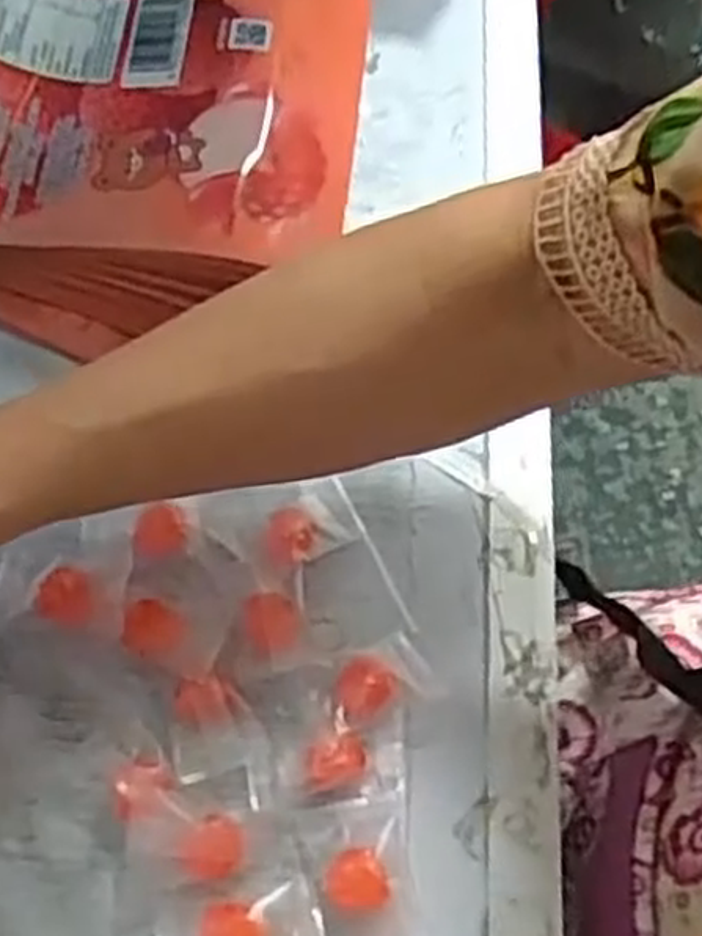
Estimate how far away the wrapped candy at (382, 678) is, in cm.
39.1
